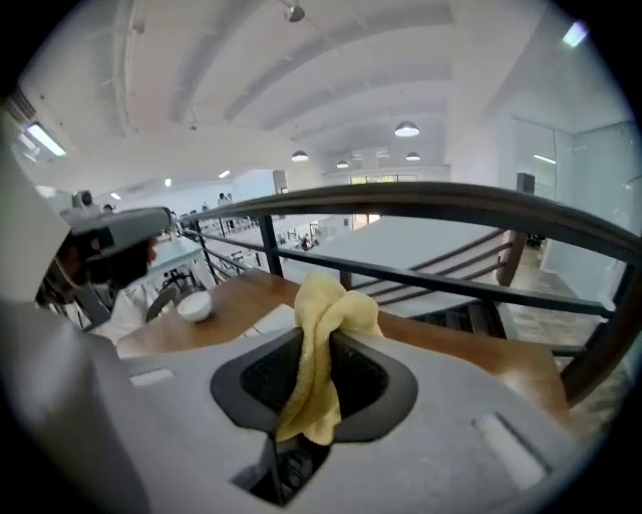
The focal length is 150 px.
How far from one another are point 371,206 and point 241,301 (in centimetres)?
45.4

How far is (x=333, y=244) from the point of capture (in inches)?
90.88

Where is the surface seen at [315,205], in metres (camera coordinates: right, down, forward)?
(-0.006, -0.139, 0.419)

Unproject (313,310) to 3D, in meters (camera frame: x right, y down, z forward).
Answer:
(-0.003, 0.040, 0.103)

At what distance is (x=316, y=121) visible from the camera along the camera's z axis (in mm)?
3880

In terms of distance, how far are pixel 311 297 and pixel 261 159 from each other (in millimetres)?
5934

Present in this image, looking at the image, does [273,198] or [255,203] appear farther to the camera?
[255,203]

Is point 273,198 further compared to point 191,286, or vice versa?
point 191,286

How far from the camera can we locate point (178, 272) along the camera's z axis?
1.985 meters

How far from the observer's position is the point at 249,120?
11.219 ft

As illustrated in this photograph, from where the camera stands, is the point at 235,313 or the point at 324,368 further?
the point at 235,313

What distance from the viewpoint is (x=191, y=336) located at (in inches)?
11.67

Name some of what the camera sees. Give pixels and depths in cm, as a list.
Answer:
- cloth (319, 360): 9.3 cm

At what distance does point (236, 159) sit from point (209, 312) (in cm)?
545.4

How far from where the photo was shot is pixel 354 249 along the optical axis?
2.101 meters

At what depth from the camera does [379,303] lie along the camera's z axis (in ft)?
6.554

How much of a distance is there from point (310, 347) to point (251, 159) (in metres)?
5.842

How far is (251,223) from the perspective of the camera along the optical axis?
5584 mm
